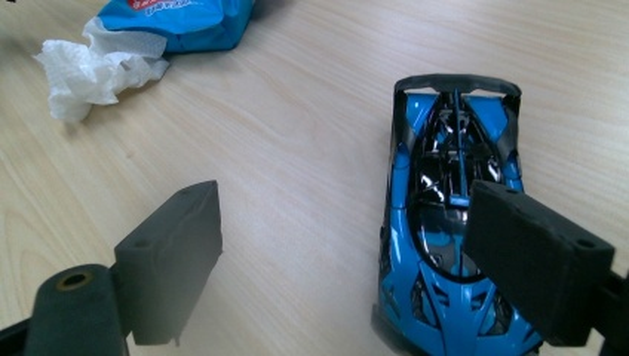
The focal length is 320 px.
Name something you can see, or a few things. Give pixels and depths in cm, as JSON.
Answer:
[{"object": "car", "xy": [436, 149], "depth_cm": 16.1}]

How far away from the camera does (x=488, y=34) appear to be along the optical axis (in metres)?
0.258

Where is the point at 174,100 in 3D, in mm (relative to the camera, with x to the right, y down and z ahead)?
(-112, -62, 258)

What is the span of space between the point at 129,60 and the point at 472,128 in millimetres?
253

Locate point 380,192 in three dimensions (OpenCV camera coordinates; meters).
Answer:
(0.038, 0.008, 0.187)

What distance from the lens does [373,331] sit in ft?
0.477

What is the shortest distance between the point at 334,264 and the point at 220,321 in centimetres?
6.2

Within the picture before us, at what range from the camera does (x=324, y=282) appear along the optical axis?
161 mm

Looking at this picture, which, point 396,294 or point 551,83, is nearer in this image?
point 396,294

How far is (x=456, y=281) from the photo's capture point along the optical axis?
13.1 cm

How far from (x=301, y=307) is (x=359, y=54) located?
201 mm

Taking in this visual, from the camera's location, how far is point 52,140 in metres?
0.248

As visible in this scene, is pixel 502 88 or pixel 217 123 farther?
pixel 217 123

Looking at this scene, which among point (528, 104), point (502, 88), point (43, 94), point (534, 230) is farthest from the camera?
point (43, 94)

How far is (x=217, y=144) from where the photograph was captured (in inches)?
8.82

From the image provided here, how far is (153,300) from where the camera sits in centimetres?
6.3

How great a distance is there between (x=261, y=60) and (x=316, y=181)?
13.8 centimetres

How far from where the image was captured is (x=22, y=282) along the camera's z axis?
0.180 meters
